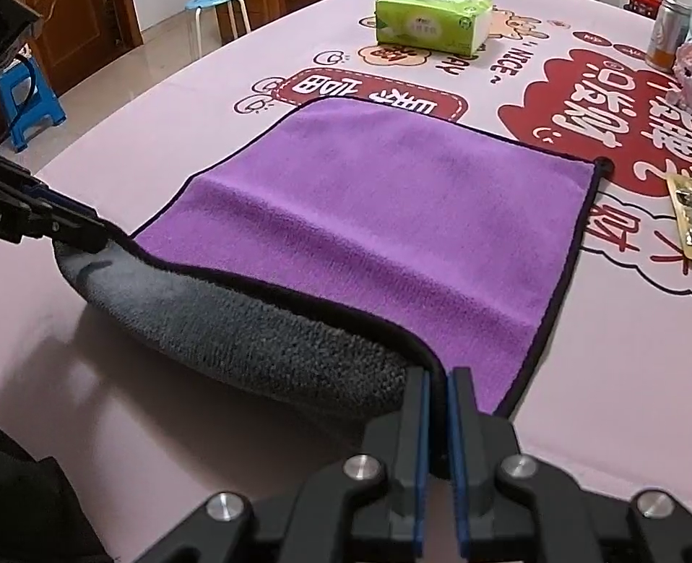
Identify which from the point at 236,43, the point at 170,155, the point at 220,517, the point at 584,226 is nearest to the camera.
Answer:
the point at 220,517

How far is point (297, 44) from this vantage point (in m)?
0.554

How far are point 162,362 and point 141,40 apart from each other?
368.8cm

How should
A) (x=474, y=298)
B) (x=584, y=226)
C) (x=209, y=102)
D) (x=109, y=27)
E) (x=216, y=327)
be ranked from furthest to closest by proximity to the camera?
(x=109, y=27) → (x=209, y=102) → (x=584, y=226) → (x=474, y=298) → (x=216, y=327)

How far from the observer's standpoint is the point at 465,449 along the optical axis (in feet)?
0.258

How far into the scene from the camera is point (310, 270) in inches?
11.17

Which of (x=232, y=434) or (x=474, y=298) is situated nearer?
(x=232, y=434)

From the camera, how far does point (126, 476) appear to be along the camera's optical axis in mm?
213

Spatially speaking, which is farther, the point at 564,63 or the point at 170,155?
the point at 564,63

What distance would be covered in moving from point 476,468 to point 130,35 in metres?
3.865

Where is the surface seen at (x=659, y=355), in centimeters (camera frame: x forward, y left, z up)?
(21.8, -18.8, -4.9)

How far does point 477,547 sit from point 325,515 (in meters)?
0.025

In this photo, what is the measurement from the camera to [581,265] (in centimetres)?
26.9

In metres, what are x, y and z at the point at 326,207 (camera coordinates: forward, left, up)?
(0.319, 0.015, 0.054)

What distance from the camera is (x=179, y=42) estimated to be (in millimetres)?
2785

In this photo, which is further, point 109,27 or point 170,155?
point 109,27

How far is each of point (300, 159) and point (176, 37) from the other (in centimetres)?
334.6

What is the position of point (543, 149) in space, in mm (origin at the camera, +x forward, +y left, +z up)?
(342, -168, 115)

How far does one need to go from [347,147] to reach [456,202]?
0.370ft

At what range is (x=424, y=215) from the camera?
305mm

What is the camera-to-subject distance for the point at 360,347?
136 millimetres

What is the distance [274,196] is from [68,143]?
241.1cm

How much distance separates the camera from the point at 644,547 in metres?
0.045
